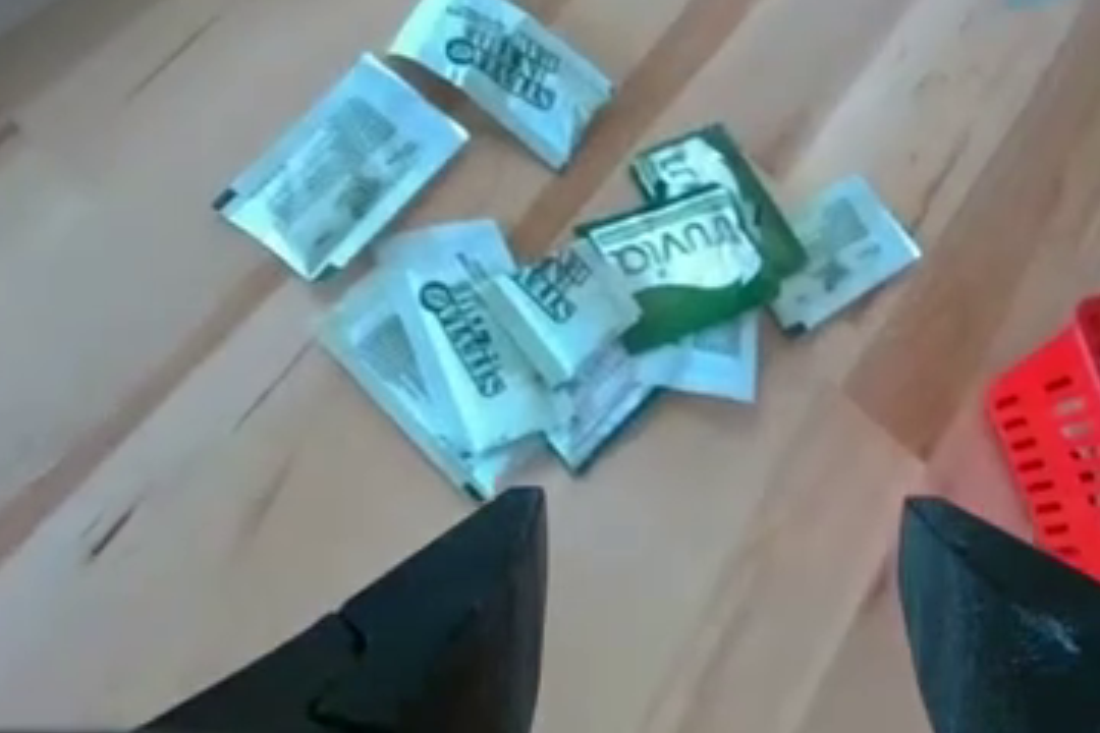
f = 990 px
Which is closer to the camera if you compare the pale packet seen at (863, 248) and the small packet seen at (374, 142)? the small packet
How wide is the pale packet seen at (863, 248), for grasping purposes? about 3.2 centimetres
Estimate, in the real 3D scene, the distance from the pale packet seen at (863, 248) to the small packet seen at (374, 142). about 15.7 centimetres
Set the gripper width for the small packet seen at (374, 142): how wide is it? about 3.4 centimetres
